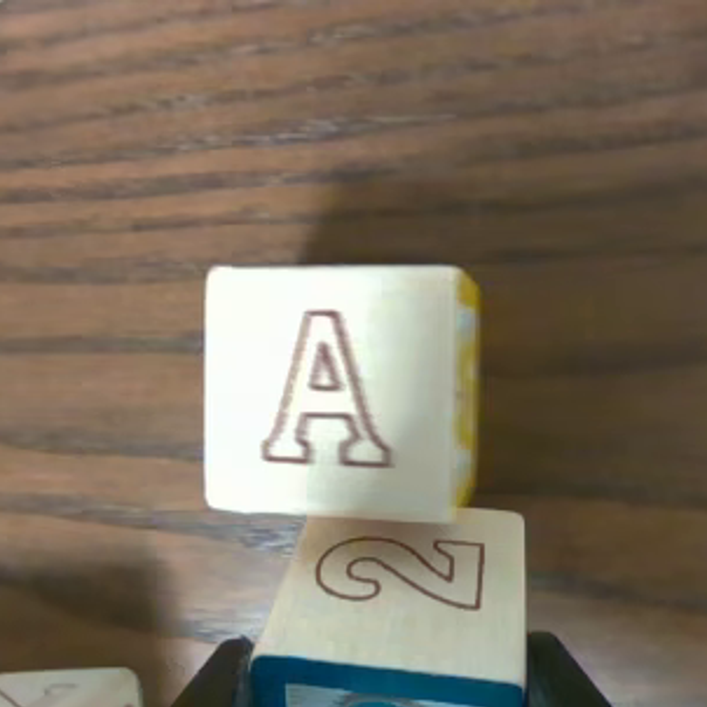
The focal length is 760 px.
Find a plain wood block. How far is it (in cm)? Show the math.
Pixel: (342, 342)
Opposite edges: (340, 515), (343, 267)
Size in the image = sqrt((343 - 340)^2 + (515 - 267)^2) = 248 px
Physical size ≈ 2.9 cm
Distance from the camera = focal length * physical size / size in the image = 760 * 2.9 / 248 = 8.9 cm
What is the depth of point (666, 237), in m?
0.108
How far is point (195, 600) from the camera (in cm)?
12.6
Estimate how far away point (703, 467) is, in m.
0.108
